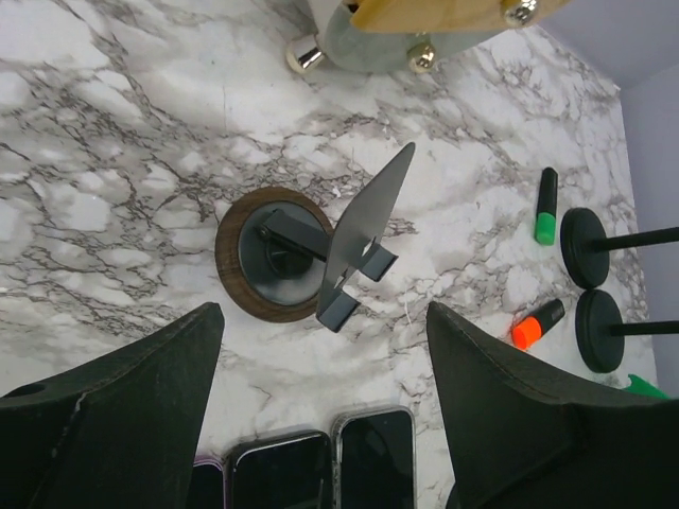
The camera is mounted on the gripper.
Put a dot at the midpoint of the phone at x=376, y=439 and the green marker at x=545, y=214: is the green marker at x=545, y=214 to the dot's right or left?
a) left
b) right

b) right

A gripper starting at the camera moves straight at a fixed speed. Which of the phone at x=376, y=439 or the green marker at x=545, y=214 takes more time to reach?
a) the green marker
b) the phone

a) the green marker

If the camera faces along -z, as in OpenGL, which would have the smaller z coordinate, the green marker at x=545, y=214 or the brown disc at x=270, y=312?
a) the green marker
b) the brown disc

a) the green marker

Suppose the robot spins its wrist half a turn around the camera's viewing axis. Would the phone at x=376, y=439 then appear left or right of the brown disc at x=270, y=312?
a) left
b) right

a) left

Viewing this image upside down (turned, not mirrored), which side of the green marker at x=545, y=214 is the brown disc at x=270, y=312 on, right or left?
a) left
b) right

b) right

